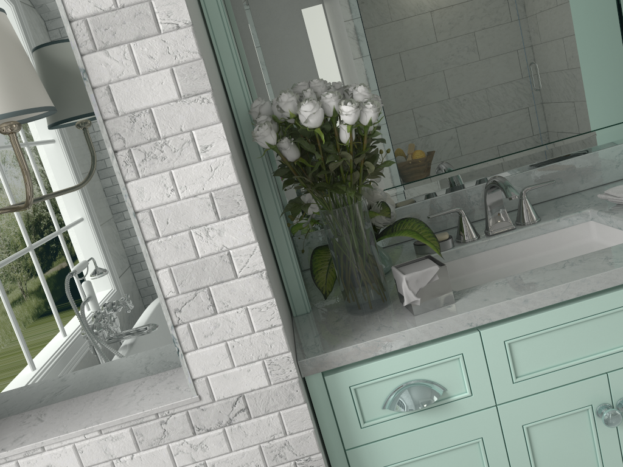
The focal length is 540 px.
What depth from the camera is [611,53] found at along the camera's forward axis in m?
1.97

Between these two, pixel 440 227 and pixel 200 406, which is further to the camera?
pixel 440 227

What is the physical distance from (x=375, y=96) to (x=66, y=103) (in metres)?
0.77

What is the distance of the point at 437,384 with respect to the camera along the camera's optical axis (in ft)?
4.46

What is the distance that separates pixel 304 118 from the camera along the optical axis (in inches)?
49.7

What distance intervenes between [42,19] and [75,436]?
951 mm

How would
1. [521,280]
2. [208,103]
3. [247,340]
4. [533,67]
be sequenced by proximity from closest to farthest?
[208,103] < [247,340] < [521,280] < [533,67]

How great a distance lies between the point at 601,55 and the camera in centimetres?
197

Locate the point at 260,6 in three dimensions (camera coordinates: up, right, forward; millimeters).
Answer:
(699, -176, 1846)

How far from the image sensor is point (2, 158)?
1.28 metres

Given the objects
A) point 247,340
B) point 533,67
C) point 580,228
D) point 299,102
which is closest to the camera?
point 247,340

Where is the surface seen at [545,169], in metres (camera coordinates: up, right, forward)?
(0.15, 0.87, 2.01)

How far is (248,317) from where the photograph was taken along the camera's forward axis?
121 centimetres

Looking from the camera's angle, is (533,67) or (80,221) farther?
(533,67)

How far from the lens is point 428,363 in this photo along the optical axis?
1.34 meters

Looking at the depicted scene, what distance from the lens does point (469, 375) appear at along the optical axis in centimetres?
136

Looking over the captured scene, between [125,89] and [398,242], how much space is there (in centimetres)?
121

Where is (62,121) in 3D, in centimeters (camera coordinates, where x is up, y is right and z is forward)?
(21, -59, 128)

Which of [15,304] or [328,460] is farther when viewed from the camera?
[328,460]

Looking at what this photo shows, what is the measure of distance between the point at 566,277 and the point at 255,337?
79 cm

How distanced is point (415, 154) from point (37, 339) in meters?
1.35

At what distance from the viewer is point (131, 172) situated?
1129mm

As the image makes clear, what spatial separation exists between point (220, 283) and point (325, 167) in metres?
0.42
